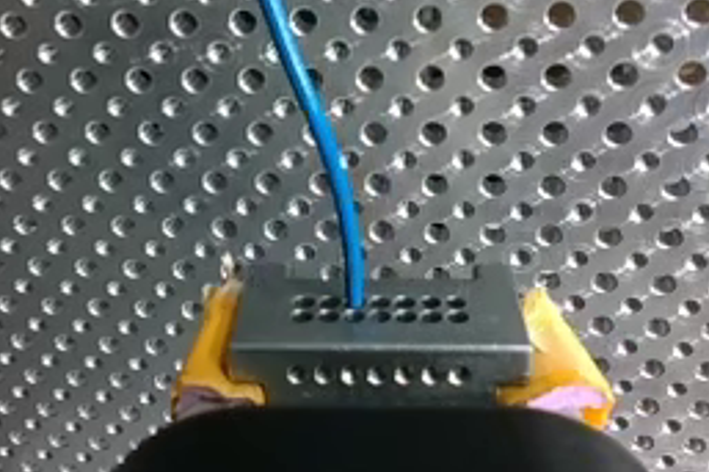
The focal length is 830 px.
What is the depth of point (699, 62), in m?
0.257
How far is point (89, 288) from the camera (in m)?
0.338
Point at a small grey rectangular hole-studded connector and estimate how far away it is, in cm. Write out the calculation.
Position in the image: (431, 346)
Opposite edges: (233, 335), (525, 335)
Apparent span = 525 - 233 = 292 px
Physical span ~ 4.0 cm
Depth = focal length * physical span / apparent span = 830 * 4.0 / 292 = 11.4 cm
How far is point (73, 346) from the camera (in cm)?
35.8
